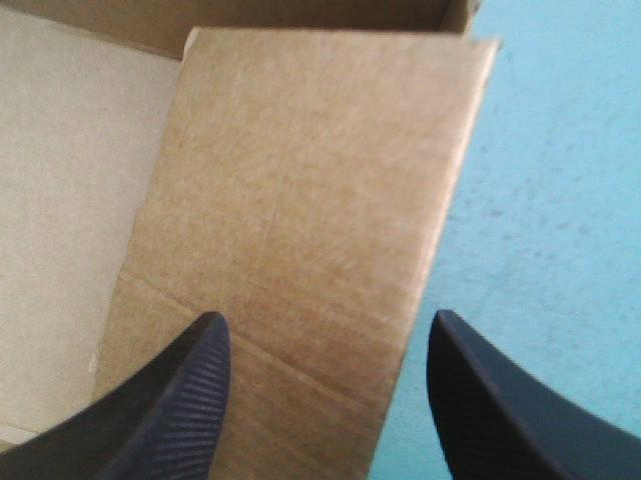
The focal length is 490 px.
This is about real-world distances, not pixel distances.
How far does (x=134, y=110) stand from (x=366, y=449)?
0.179 m

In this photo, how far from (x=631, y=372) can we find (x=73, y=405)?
0.813 feet

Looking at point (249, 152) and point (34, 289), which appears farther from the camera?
point (34, 289)

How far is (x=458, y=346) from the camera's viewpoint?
9.9cm

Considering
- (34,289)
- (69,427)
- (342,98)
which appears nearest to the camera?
(69,427)

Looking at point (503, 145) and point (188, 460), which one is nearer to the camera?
point (188, 460)

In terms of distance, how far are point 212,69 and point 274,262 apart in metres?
0.066

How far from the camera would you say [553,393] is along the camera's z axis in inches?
3.27

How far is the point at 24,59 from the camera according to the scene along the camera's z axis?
224mm

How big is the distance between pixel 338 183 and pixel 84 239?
0.151 m

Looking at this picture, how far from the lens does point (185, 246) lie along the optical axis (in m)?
0.150

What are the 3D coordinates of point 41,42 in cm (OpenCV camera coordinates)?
(-12.5, -7.9, 22.5)

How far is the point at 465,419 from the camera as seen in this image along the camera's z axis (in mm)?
95

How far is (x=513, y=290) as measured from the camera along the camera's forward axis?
0.733 feet

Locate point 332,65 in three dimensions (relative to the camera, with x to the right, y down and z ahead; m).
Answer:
(0.003, -0.038, 0.125)

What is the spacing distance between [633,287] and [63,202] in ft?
0.846

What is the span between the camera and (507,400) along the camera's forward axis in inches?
3.15

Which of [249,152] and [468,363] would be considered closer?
[468,363]

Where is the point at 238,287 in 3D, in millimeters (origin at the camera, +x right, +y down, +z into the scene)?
(-22, 19, 134)

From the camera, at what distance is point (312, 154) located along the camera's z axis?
0.409 ft

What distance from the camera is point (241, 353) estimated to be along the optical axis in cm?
12.9

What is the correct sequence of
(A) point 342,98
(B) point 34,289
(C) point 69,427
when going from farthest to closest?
(B) point 34,289, (A) point 342,98, (C) point 69,427
